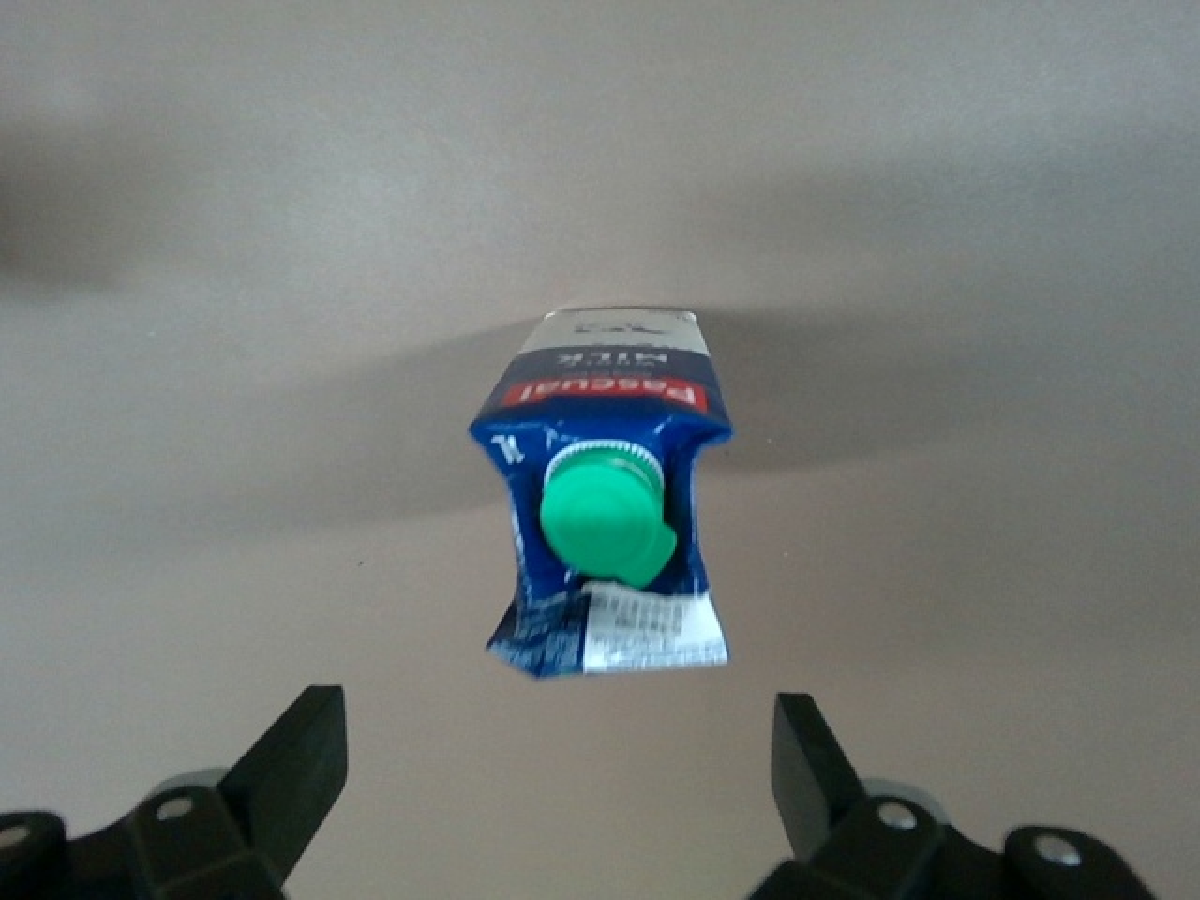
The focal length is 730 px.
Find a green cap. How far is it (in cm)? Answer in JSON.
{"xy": [606, 529], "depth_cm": 18.0}
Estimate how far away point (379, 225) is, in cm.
34.9
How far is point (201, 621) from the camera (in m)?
0.426
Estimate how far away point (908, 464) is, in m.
0.384
